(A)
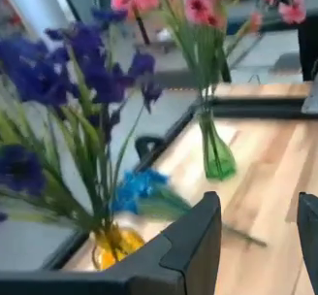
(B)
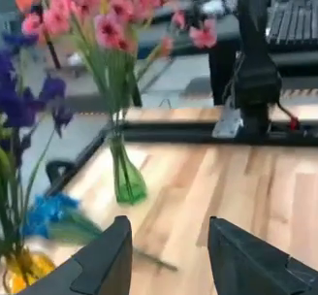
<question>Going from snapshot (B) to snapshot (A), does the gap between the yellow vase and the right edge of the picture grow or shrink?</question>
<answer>shrink</answer>
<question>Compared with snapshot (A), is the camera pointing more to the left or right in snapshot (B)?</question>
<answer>right</answer>
